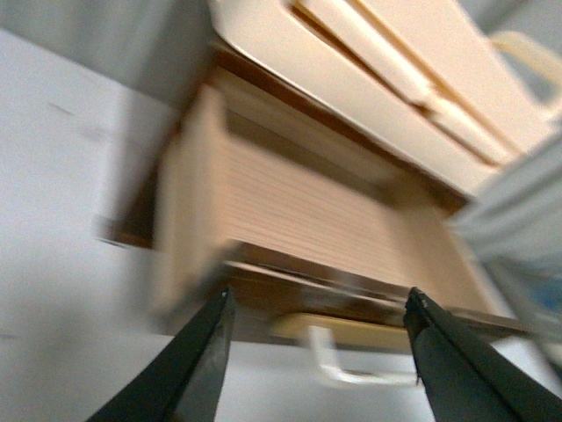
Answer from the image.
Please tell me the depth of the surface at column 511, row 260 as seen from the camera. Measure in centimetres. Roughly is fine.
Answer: Approximately 89 centimetres.
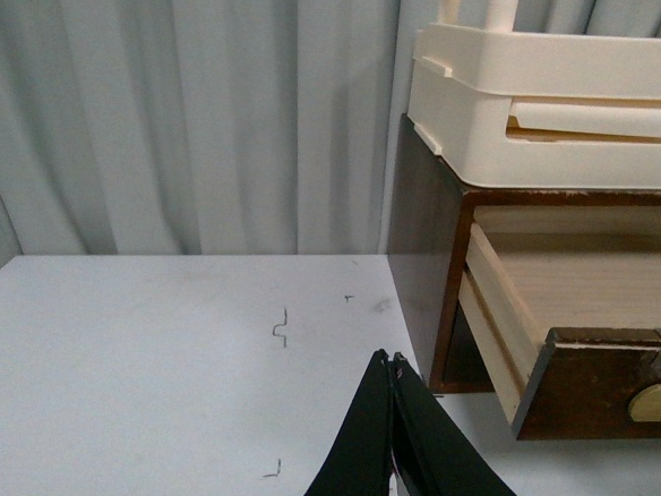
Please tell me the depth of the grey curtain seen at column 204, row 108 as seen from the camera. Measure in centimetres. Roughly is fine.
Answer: Approximately 56 centimetres.
